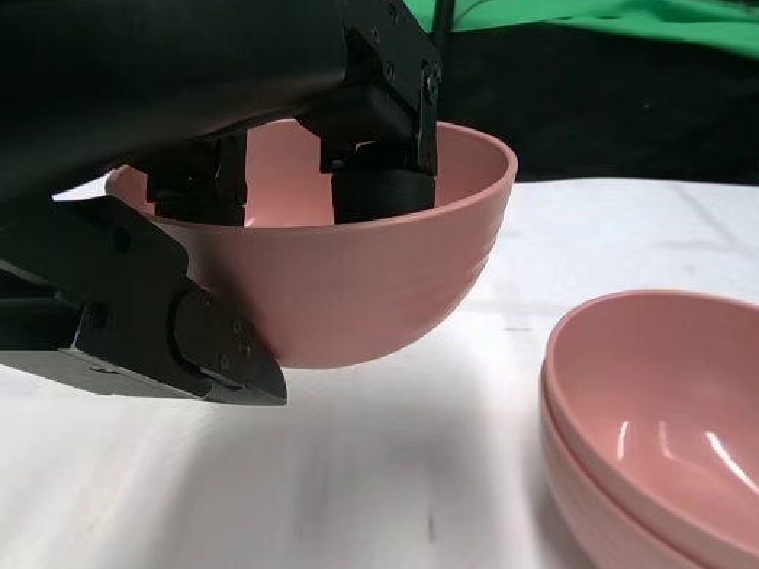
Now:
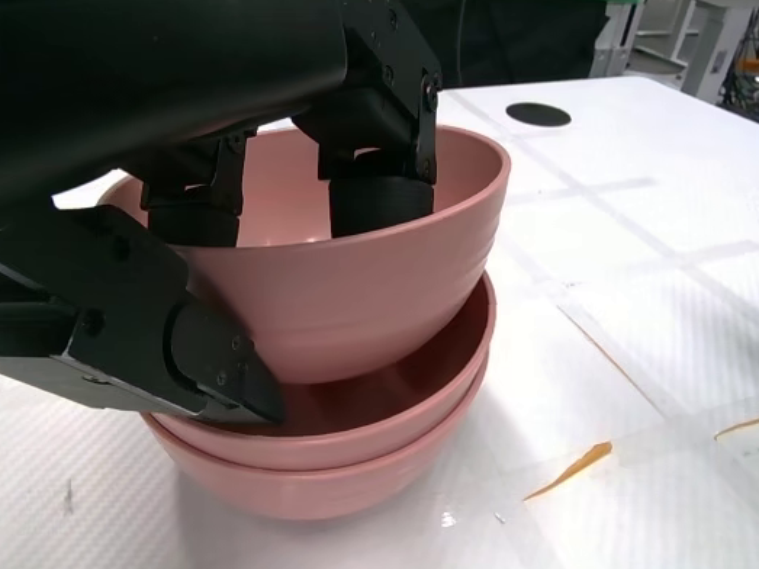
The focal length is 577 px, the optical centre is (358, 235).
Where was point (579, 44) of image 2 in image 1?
out of view
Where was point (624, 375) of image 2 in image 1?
out of view
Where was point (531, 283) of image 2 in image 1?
out of view
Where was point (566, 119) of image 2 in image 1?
out of view
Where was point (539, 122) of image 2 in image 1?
out of view
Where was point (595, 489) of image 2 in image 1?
out of view
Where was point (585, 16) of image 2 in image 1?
out of view
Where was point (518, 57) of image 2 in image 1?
out of view
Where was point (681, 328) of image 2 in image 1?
out of view
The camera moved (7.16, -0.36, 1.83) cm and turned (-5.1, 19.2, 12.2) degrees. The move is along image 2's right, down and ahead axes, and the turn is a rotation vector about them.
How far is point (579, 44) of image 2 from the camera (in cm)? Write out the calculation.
Same point in image 1: out of view, so can't triangulate
Estimated depth ≈ 91.8 cm
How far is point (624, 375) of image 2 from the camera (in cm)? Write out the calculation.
Same point in image 1: out of view, so can't triangulate
Estimated depth ≈ 25.5 cm
